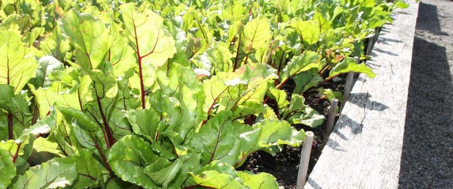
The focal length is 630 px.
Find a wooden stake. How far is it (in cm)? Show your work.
Position in the image: (330, 119)
Opposite edges: (324, 143), (335, 98)
Span in the image = √((335 - 324)² + (143 - 98)²) = 46 px
Real span ≈ 14.4 cm
Distance = focal length × real span / span in the image = 630 × 14.4 / 46 = 197.2 cm
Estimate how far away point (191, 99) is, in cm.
130.6
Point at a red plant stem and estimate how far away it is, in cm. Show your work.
Position in the image: (139, 67)
Opposite edges: (133, 21), (144, 108)
Span in the image = √((144 - 133)² + (108 - 21)²) = 88 px
Real span ≈ 19.1 cm
Distance = focal length × real span / span in the image = 630 × 19.1 / 88 = 136.7 cm
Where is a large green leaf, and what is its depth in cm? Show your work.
Position in the image: (87, 39)
Opposite edges: (73, 9), (98, 67)
Span in the image = √((98 - 73)² + (67 - 9)²) = 63 px
Real span ≈ 12.6 cm
Distance = focal length × real span / span in the image = 630 × 12.6 / 63 = 126.0 cm
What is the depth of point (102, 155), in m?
1.316
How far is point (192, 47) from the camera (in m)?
1.781
